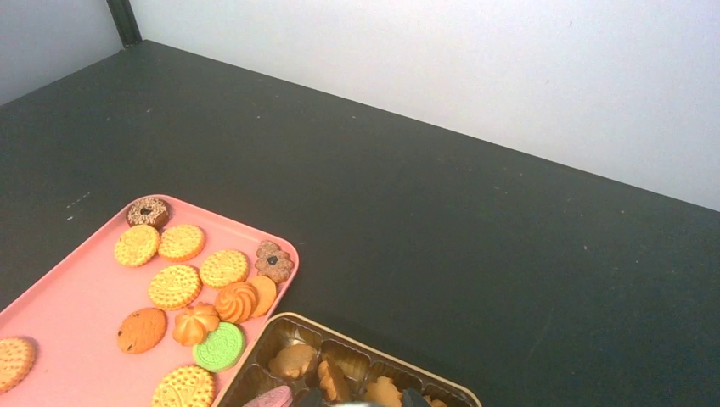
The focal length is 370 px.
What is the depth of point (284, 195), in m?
0.475
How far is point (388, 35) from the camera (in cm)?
56.6
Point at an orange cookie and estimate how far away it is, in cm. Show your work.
Position in the image: (183, 237)
Opposite edges: (160, 243), (204, 243)
Span in pixels = 204 − 160 = 44 px
Physical span ≈ 4.7 cm
Distance from the camera = focal length × physical span ÷ span in pixels = 370 × 4.7 ÷ 44 = 39.5 cm
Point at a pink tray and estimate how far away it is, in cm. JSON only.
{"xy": [68, 313], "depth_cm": 34.3}
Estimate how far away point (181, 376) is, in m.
0.305
